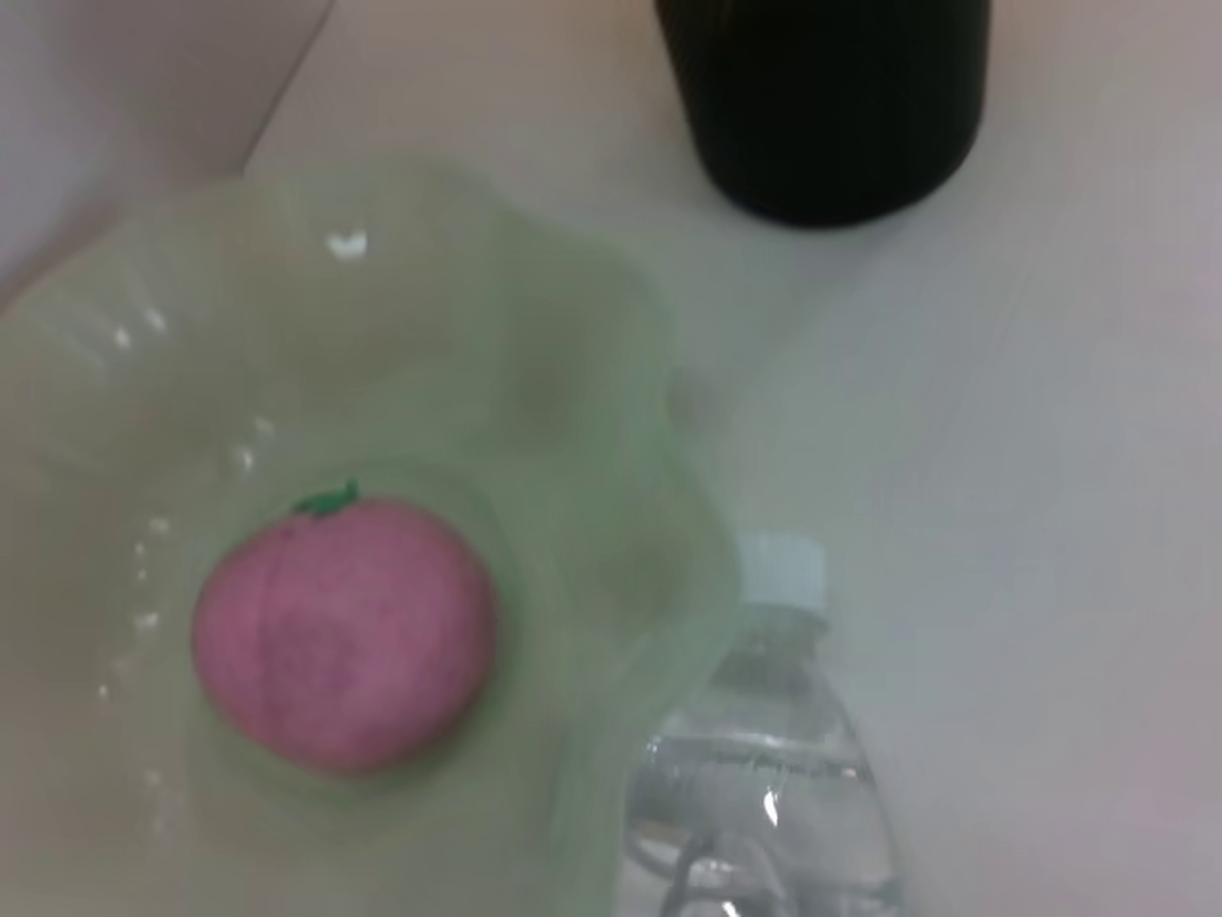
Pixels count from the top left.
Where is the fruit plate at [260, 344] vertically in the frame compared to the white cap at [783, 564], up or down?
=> up
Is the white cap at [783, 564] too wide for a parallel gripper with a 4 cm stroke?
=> no
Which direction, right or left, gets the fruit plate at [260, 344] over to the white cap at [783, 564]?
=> right
